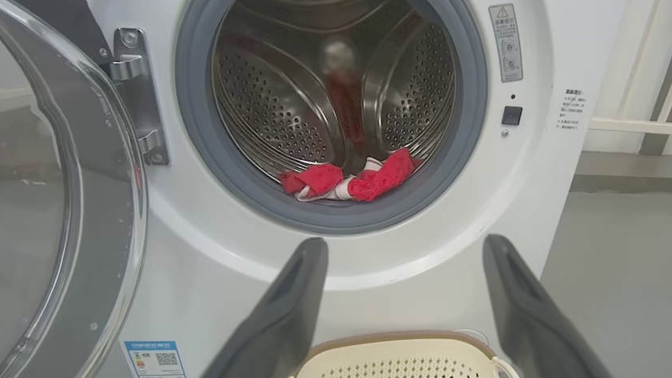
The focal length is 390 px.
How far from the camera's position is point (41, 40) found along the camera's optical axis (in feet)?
0.84

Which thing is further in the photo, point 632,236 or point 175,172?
point 632,236

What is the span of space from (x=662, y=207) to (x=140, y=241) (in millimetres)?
1600

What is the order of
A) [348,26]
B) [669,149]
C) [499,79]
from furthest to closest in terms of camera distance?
[669,149] → [348,26] → [499,79]

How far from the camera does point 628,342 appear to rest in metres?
0.70

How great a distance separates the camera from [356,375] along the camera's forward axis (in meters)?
0.58

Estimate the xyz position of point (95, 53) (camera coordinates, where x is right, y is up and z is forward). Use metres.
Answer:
(-0.201, 0.114, 0.368)

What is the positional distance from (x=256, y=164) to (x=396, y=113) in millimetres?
370

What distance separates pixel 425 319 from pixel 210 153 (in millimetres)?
371

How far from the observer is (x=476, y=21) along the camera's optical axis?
0.41 meters

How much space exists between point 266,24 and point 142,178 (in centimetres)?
54.3

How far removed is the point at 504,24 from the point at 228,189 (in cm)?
36.4

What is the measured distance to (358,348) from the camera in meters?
0.56

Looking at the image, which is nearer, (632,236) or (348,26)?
(348,26)

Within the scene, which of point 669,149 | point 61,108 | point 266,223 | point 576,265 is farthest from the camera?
point 669,149

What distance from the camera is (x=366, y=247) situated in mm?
527

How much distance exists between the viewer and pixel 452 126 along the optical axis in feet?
1.55

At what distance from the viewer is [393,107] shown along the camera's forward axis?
79.7 cm

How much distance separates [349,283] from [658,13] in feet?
4.89

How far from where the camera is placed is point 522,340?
70 mm

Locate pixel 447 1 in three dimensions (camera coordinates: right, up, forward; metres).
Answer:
(0.114, 0.192, 0.394)

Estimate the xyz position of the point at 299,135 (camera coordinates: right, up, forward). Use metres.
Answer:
(-0.072, 0.109, 0.846)

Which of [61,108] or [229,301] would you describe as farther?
[229,301]
